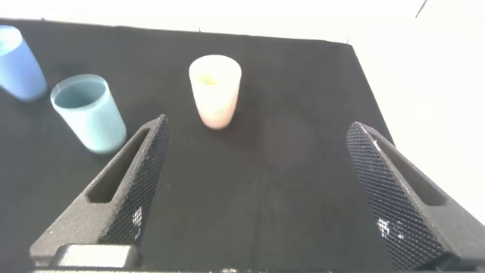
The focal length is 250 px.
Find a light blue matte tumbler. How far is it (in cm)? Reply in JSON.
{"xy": [16, 62], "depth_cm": 39.9}
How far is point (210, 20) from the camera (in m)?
0.648
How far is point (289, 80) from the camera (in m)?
0.542
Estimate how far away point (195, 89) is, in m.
0.373
